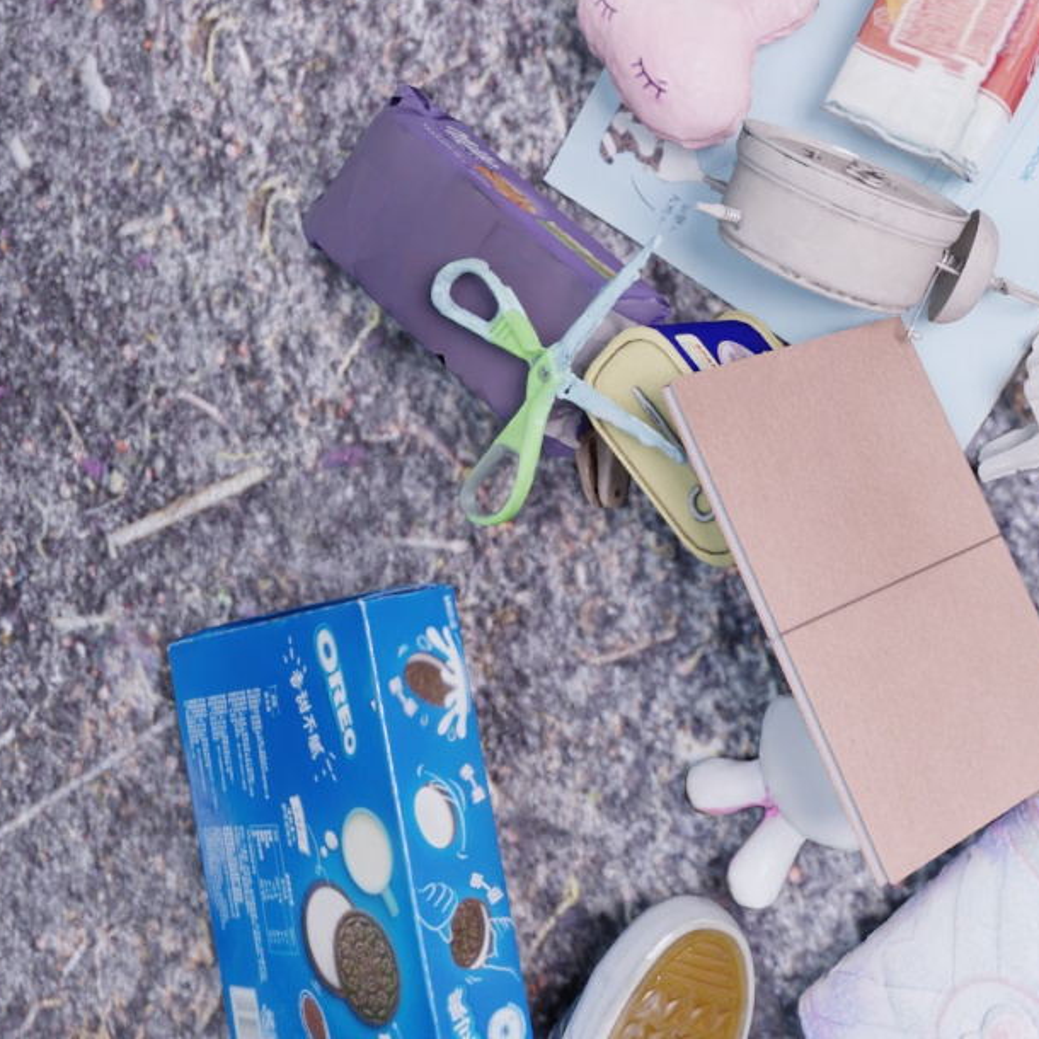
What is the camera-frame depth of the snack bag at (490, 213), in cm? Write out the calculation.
Opposite edges: (348, 154), (559, 338)
True span parallel to the image plane ≈ 13.6 cm
Span in the image = √((559 - 348)² + (338 - 154)²) = 280 px
Focal length ≈ 1560 px
Depth = focal length · true span / span in the image = 1560 · 13.6 / 280 = 75.8 cm
